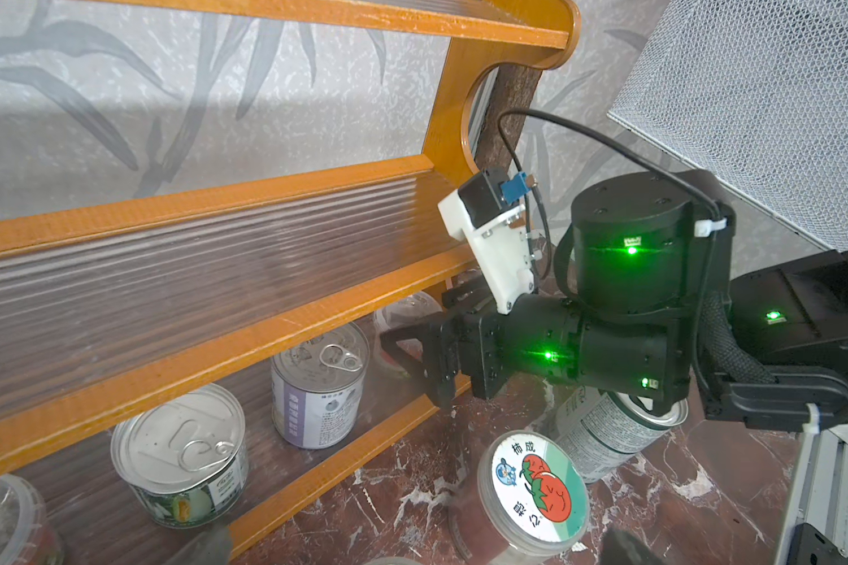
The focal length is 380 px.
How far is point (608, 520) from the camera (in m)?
0.376
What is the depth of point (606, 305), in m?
0.220
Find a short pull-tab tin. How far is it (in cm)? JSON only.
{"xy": [336, 357], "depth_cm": 29.3}
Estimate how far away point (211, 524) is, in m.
0.284
